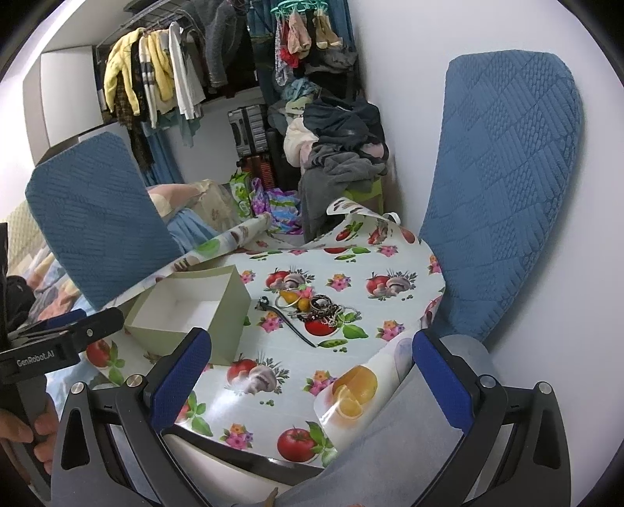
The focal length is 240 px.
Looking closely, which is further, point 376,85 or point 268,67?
point 268,67

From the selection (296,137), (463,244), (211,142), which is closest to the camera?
(463,244)

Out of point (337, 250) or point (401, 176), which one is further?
point (401, 176)

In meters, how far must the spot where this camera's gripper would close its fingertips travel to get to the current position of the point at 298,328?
0.355

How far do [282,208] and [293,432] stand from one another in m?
1.398

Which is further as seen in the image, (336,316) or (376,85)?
(376,85)

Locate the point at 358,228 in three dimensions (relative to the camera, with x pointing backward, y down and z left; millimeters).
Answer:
(-842, -115, -175)

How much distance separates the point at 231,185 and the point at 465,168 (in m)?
1.521

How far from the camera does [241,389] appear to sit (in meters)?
0.377

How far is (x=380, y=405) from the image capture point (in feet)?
0.874

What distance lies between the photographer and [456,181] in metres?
0.395

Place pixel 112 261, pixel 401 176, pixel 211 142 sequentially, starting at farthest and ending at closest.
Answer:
pixel 211 142 → pixel 401 176 → pixel 112 261

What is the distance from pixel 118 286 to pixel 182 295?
0.178m

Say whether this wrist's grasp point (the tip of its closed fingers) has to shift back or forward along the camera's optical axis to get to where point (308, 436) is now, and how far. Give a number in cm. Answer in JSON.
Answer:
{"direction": "forward", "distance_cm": 19.4}

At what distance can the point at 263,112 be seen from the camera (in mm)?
1541

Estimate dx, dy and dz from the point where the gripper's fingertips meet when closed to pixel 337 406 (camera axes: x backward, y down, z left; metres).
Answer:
(-0.143, 0.155, -0.036)

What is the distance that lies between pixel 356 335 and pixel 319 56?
1.590m

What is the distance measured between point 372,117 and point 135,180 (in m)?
1.143

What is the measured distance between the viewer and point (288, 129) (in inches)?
55.87

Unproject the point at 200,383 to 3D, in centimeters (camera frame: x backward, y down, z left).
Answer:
(-39.3, 24.1, 21.5)

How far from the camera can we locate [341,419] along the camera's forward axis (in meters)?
0.260

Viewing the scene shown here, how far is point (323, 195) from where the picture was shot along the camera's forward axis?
36.06 inches

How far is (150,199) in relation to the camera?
1.877 ft

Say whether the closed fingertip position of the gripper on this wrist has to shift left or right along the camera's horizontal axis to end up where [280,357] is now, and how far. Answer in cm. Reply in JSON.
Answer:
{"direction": "left", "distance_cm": 5.5}

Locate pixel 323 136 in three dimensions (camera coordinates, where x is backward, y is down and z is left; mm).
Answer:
(-1045, -594, -65)

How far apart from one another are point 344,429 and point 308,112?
1337mm

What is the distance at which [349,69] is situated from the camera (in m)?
1.278
